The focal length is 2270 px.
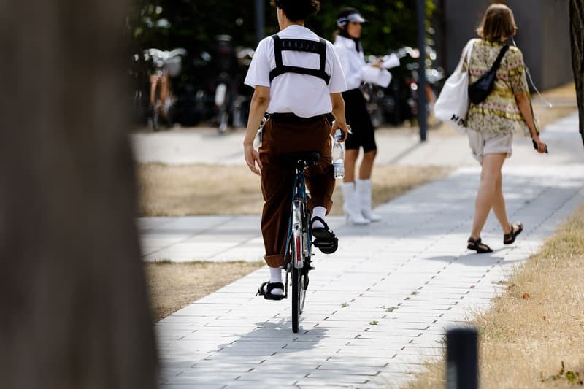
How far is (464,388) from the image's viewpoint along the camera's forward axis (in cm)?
657

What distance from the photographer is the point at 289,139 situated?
12922 millimetres

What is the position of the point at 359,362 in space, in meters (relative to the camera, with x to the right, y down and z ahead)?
(0.33, 0.83, 11.16)

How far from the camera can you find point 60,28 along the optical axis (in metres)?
5.40

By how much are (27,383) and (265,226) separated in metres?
7.86

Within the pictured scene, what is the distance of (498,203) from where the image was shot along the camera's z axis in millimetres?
17953

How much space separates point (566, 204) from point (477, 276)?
7.49 m

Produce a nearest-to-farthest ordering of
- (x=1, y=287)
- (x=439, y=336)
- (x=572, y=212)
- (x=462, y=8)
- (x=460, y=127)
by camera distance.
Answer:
(x=1, y=287) < (x=439, y=336) < (x=460, y=127) < (x=572, y=212) < (x=462, y=8)

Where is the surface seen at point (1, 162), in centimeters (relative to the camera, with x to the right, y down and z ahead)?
(-69, -8, 536)

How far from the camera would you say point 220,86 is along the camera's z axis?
44.4 meters

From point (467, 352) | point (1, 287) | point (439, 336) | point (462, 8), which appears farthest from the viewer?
point (462, 8)

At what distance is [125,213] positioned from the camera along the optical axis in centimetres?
568

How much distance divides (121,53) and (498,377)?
4551 millimetres

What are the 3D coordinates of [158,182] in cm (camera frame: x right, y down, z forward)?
(-167, -15, 2823)

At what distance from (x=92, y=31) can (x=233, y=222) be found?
17525mm

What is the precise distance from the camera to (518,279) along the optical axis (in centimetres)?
1487

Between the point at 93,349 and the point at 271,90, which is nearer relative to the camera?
the point at 93,349

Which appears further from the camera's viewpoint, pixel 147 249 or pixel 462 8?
pixel 462 8

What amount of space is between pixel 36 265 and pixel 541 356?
5584 millimetres

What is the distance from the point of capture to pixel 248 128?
12.8m

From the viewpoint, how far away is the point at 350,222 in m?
21.7

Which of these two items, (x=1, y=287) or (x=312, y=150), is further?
(x=312, y=150)

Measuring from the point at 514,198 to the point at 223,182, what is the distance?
20.8 ft
